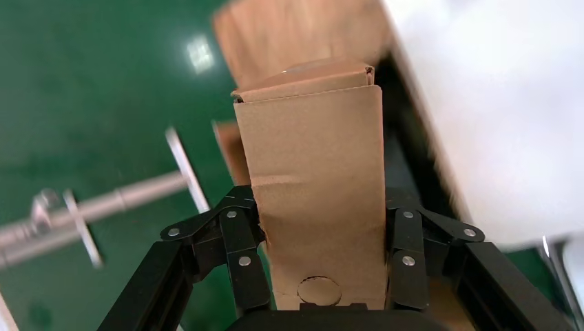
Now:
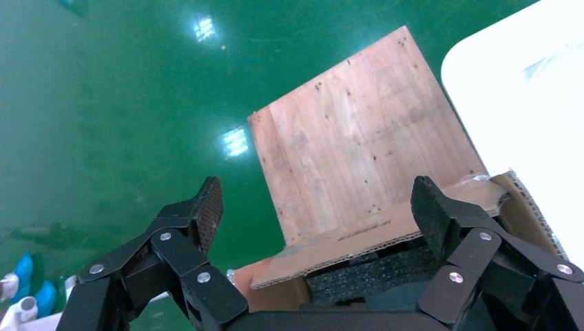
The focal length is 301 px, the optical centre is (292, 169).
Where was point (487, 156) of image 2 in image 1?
[400, 32]
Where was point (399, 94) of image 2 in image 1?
out of view
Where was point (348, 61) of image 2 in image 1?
out of view
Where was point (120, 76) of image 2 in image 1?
out of view
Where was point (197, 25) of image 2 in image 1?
out of view
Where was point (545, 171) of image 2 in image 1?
[439, 39]
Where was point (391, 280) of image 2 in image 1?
hidden
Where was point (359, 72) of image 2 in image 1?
out of view
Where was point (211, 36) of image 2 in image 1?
out of view
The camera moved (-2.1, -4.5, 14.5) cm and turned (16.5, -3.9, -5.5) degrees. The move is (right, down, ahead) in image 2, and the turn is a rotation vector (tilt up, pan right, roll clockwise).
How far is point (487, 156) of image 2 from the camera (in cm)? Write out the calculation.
Same point in image 1: (400, 32)
Lens distortion: small
Without the rotation = (400, 32) rotated by (-16.5, 3.9, 5.5) degrees = (422, 136)
Shift in x = 422 - 487 = -65 px
Pixels from centre = 422 - 292 = 130 px
Depth = (focal length · move right - pixels from centre · move ahead) / shift = (301 · (-2.1) - 130 · 14.5) / (-65) = (-632.1 - 1885) / (-65) = -2517.1 / (-65) = 38.7 cm
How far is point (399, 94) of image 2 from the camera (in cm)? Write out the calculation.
Same point in image 1: out of view, so can't triangulate
Depth by eye ≈ 41.7 cm
